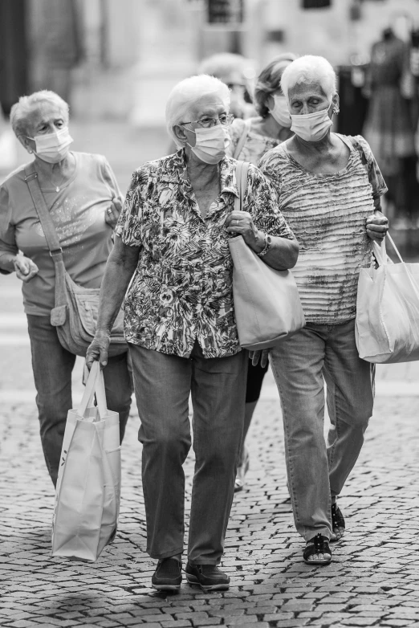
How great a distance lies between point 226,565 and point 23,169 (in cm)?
234

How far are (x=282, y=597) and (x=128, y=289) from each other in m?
1.31

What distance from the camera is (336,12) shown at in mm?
39562

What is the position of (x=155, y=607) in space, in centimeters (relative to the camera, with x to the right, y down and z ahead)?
(-20, 107, 857)

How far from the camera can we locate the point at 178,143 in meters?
8.86

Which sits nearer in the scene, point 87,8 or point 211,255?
point 211,255

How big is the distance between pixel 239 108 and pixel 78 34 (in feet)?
132

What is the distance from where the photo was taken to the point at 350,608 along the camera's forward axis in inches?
326

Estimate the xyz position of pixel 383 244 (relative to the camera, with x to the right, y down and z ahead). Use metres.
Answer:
(0.72, -0.29, 9.73)

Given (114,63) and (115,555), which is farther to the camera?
(114,63)

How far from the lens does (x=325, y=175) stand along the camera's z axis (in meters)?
9.50

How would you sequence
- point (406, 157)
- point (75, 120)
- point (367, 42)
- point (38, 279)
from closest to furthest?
1. point (38, 279)
2. point (406, 157)
3. point (367, 42)
4. point (75, 120)

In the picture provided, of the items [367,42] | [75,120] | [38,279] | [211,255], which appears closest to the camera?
[211,255]

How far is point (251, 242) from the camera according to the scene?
8523 millimetres

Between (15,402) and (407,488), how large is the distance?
5217 millimetres

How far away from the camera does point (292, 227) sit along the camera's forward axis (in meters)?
9.41

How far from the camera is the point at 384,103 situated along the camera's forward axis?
27.0m

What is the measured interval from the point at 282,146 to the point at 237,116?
3.39 m

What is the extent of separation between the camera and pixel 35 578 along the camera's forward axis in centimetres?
946

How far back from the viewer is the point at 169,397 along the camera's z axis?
8641 mm

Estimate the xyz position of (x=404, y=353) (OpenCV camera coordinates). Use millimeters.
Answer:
(788, 160, 9492)

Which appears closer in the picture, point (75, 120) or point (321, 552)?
point (321, 552)

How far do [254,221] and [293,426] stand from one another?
1.03m
